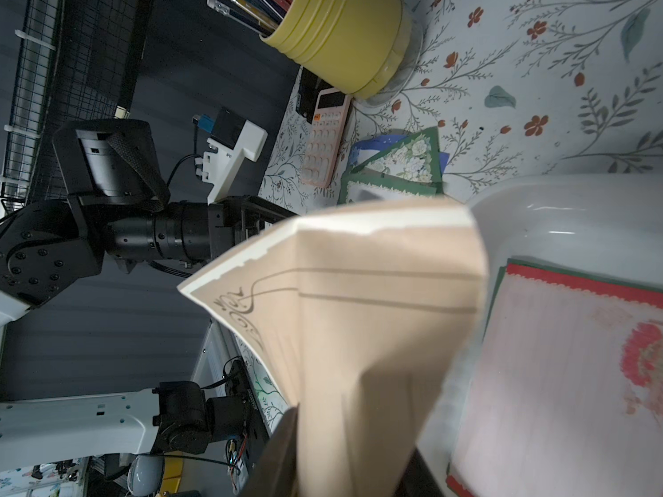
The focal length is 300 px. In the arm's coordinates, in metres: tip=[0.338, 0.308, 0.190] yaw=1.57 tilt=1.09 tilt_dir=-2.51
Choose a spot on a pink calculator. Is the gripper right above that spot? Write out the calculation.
Pink calculator: pixel (333, 101)
Where the gripper would land: (535, 395)
Gap right in the image ≈ -0.196 m
Gap up in the image ≈ 0.366 m
Image right, in the arm's axes = (cos(yaw), sin(yaw)) = (cos(1.57), sin(1.57)) = (0.001, 1.000)
Image up, in the arm's axes = (-sin(yaw), cos(yaw)) = (-1.000, 0.001)
Move = gap right × image right + gap up × image up = -0.196 × (0.001, 1.000) + 0.366 × (-1.000, 0.001) = (-0.366, -0.196) m
Goal = tip + move = (0.338, 0.308) + (-0.366, -0.196) = (-0.028, 0.112) m
Distance to move = √((-0.366)² + (-0.196)²) = 0.415 m
Lined up (within 0.02 m)? 0.415 ≥ 0.02, so no
